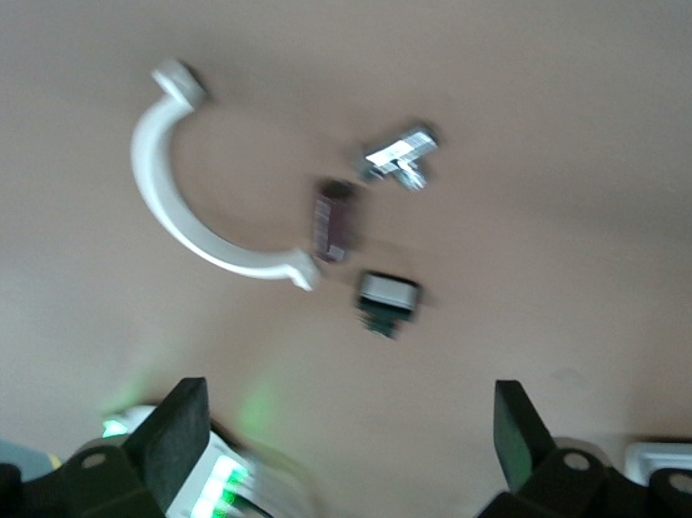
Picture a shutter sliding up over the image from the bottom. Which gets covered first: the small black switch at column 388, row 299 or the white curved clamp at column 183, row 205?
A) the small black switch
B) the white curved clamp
A
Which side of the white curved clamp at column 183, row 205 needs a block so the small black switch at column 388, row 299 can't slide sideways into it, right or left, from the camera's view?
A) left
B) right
B
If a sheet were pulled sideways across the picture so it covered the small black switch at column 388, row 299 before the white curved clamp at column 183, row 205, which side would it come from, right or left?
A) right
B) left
A
